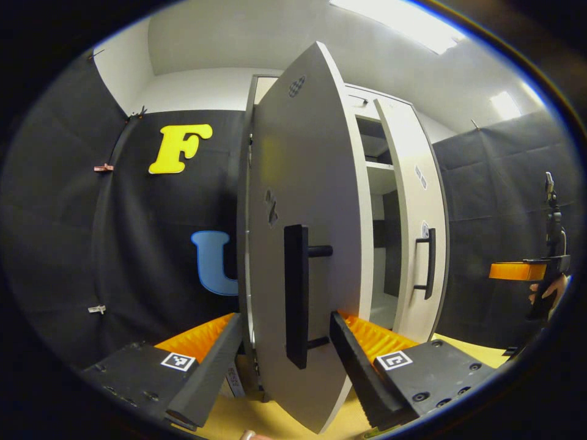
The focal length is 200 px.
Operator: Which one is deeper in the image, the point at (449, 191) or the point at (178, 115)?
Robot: The point at (449, 191)
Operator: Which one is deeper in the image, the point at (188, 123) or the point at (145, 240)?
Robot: The point at (188, 123)
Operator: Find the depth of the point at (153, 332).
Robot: Around 53.1 cm
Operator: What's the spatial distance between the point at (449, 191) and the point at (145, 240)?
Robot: Around 173.0 cm
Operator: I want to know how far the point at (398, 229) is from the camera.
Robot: Around 63.0 cm
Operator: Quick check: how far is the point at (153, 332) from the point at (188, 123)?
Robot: Around 108.8 cm
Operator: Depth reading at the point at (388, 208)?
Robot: Around 68.8 cm
